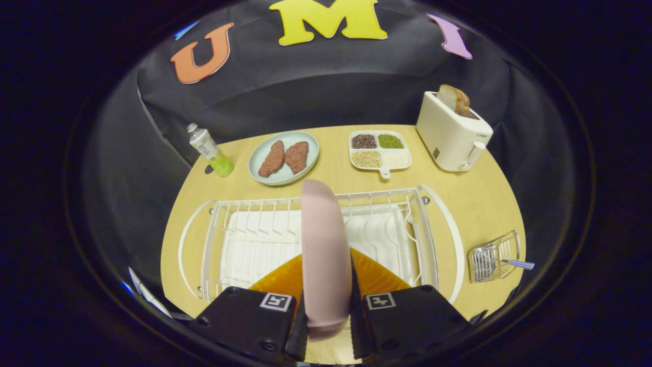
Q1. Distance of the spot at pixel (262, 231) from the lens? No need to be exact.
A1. 31 centimetres

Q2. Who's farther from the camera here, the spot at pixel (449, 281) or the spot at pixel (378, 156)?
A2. the spot at pixel (378, 156)

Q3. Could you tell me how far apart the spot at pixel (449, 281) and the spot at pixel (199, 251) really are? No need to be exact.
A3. 58 centimetres

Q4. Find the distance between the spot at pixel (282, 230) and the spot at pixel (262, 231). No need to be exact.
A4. 5 centimetres

